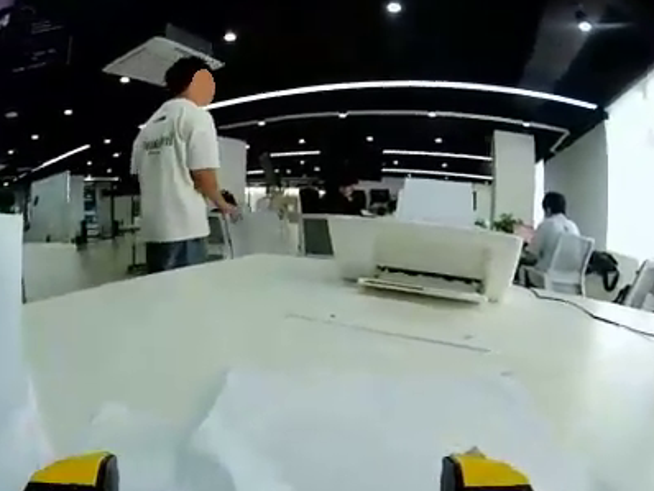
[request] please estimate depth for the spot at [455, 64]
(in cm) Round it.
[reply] Somewhere near 335 centimetres.
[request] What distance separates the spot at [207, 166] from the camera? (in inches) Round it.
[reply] Its depth is about 53 inches.
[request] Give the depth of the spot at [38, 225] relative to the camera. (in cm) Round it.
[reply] The spot at [38, 225] sits about 252 centimetres away.
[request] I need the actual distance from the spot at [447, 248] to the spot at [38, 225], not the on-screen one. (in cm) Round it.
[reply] About 354 centimetres apart.
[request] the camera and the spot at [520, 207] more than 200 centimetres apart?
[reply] Yes
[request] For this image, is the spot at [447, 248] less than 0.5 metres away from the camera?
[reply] No
